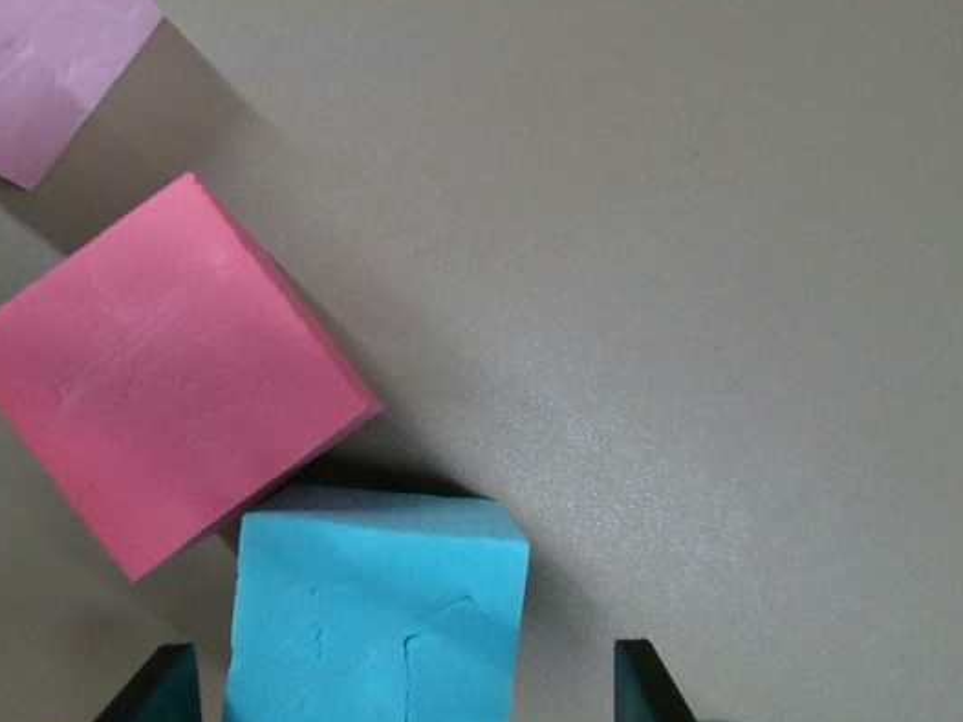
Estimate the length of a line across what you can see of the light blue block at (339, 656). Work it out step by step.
Physical span ≈ 5.6 cm
Opposite edges: (233, 645), (513, 675)
Span in the image = √((513 - 233)² + (675 - 645)²) = 282 px
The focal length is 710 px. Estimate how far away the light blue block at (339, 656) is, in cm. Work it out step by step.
Depth = focal length · physical span / span in the image = 710 · 5.6 / 282 = 14.1 cm
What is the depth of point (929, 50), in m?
0.210
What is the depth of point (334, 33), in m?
0.202
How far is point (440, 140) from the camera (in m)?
0.203
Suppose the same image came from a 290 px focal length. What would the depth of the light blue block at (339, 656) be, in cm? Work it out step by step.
Depth = focal length · physical span / span in the image = 290 · 5.6 / 282 = 5.8 cm
